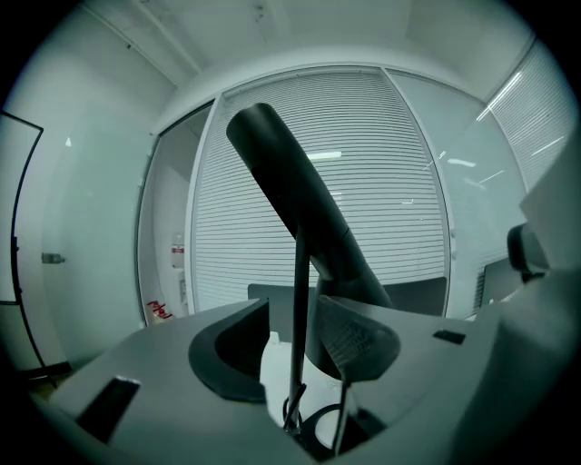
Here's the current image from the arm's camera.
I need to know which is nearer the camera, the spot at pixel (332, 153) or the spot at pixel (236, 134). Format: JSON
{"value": "spot at pixel (236, 134)"}
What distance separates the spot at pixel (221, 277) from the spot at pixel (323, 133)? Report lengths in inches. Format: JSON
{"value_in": 32}
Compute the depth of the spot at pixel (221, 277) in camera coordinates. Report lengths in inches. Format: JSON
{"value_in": 23}
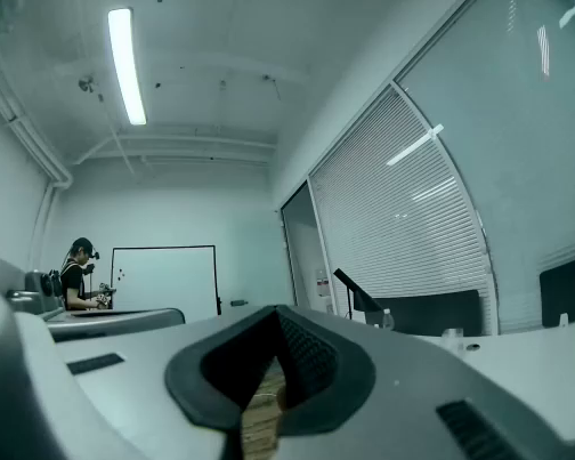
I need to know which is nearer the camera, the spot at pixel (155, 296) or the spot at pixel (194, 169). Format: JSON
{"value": "spot at pixel (155, 296)"}
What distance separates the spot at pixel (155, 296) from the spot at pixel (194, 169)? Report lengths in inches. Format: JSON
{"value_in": 78}
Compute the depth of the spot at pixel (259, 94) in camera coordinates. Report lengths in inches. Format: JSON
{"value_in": 73}
